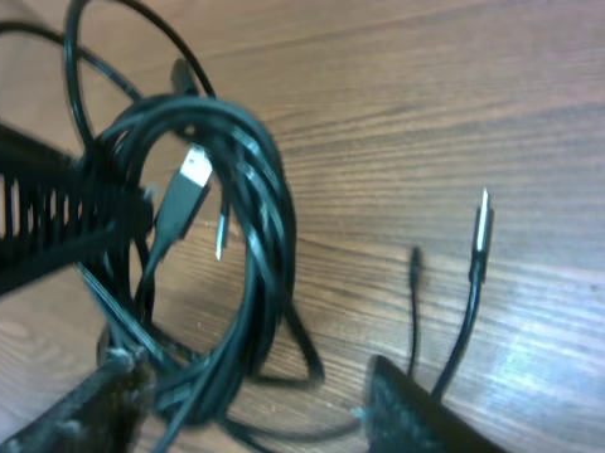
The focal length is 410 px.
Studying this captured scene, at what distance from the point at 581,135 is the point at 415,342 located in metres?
0.17

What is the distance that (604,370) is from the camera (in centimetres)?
22.7

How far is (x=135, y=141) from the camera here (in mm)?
139

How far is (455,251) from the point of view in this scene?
281 millimetres

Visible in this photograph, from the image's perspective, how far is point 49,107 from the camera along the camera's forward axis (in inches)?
25.39

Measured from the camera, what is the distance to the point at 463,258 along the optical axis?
0.28 meters

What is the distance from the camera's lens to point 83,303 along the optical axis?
16.62 inches

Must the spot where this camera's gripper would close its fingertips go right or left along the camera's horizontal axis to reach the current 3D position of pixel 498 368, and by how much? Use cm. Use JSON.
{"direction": "right", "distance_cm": 12.1}

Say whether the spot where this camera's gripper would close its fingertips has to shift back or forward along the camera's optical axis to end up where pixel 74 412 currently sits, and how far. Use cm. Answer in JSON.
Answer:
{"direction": "back", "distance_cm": 3.3}

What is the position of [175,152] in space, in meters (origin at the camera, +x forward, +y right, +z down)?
(0.447, -0.143, -0.083)

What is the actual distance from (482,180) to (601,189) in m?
0.06

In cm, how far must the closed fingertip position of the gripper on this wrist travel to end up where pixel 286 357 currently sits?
21.7

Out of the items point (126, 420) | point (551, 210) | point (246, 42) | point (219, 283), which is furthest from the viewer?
point (246, 42)

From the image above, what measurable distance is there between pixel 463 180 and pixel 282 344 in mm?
175

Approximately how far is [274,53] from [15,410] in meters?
0.47

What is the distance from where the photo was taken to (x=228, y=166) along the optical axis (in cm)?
11.8

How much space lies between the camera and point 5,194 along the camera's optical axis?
11.8 centimetres

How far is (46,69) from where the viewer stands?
713 mm

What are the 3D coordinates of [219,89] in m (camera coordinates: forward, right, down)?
(0.454, -0.094, -0.155)

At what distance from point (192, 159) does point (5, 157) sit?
0.06 meters

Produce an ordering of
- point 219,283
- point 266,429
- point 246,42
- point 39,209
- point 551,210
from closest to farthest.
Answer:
1. point 39,209
2. point 551,210
3. point 266,429
4. point 219,283
5. point 246,42

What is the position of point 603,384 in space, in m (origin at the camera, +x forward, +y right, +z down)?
(0.225, 0.153, 0.081)

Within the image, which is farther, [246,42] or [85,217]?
[246,42]

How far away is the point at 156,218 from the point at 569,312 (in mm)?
228

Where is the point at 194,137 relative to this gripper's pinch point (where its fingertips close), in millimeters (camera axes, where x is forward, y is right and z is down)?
(36, -25, -63)

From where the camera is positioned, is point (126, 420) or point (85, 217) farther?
point (85, 217)

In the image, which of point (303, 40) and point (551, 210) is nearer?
point (551, 210)
